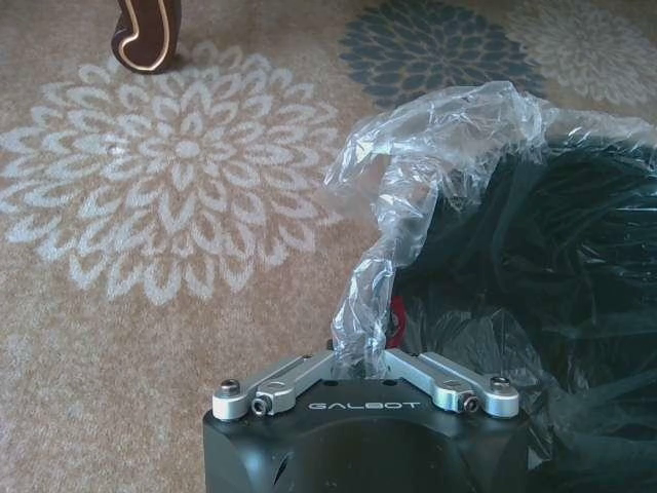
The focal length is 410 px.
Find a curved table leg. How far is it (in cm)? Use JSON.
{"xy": [145, 38], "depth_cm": 54.7}
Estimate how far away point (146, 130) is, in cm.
54.7
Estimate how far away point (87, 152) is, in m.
0.517
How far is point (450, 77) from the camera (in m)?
0.696
